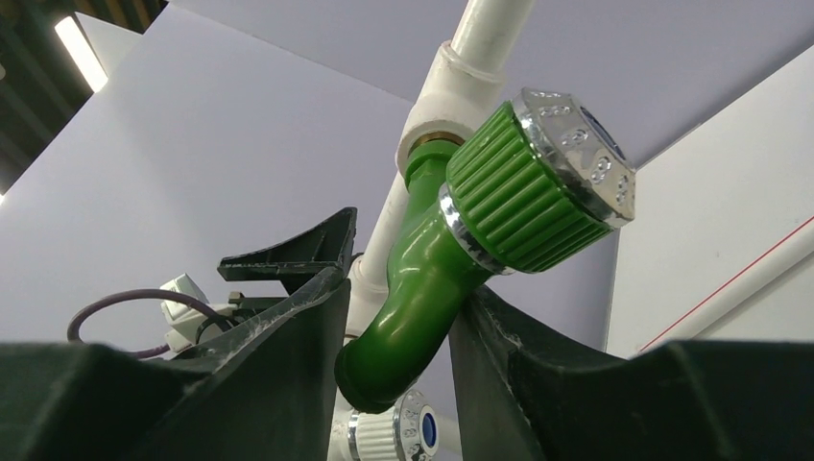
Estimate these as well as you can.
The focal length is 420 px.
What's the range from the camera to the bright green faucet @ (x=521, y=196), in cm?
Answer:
Approx. 9.0 cm.
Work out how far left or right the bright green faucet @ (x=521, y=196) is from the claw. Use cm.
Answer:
2.8 cm right.
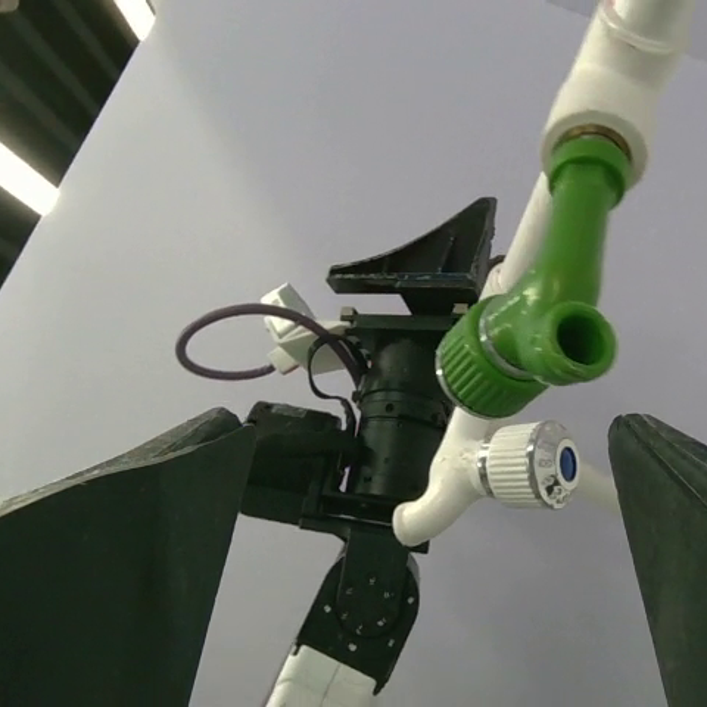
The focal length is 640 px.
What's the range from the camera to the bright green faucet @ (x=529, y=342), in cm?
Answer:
Approx. 17.1 cm.
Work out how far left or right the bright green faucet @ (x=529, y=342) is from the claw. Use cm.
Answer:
2.6 cm right.
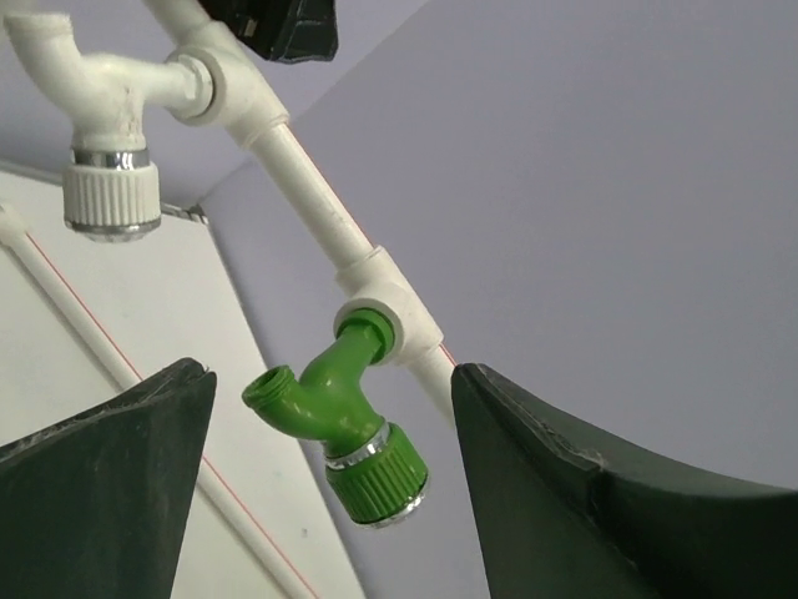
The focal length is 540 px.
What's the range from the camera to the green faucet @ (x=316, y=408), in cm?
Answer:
Approx. 19.8 cm.
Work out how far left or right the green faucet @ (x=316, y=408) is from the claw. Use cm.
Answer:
0.6 cm left.
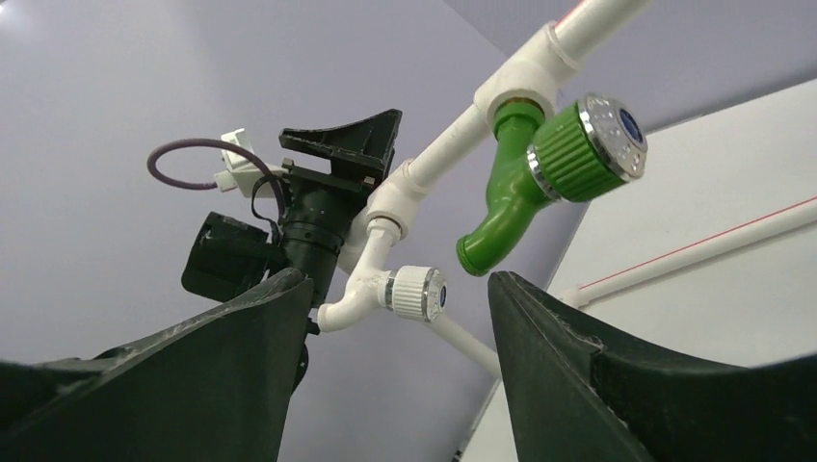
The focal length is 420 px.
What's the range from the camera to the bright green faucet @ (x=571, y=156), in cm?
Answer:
Approx. 15.6 cm.
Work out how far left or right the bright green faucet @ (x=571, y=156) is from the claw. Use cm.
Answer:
6.5 cm right.
